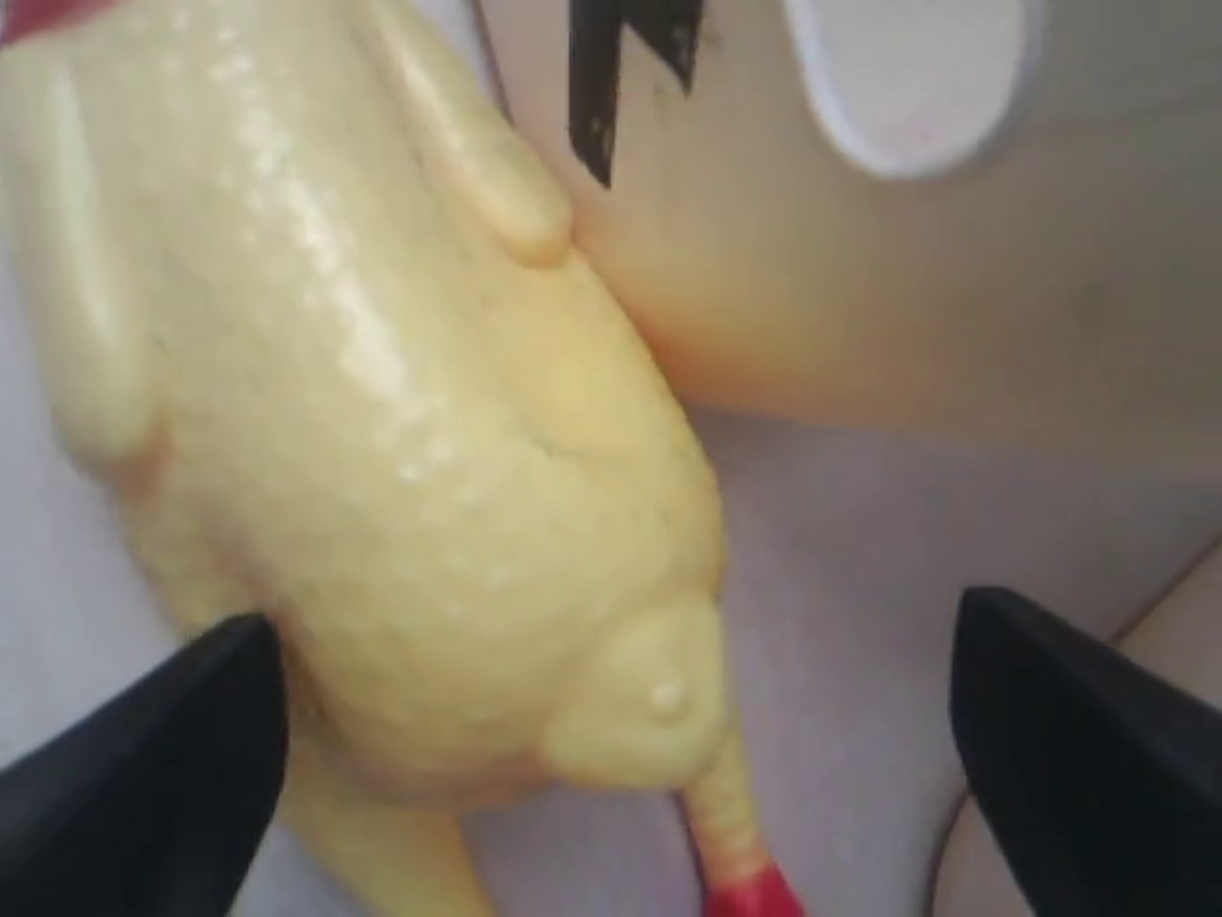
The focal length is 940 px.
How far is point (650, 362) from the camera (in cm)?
13.9
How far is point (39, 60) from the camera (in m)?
0.106
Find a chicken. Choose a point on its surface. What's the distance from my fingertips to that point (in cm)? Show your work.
Where the fingertips would meet: pixel (620, 682), depth: about 12.0 cm
Chicken: pixel (367, 409), depth: about 10.4 cm
Forward = object depth - fingertip depth = 10.4 - 12.0 = -1.6 cm
Right of the fingertips: about -2.8 cm
Down from the fingertips: about -3.5 cm
Total distance = sqrt(forward^2 + right^2 + down^2) = sqrt((-1.6)^2 + (-2.8)^2 + (-3.5)^2) = 4.8 cm
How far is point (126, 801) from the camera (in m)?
0.085
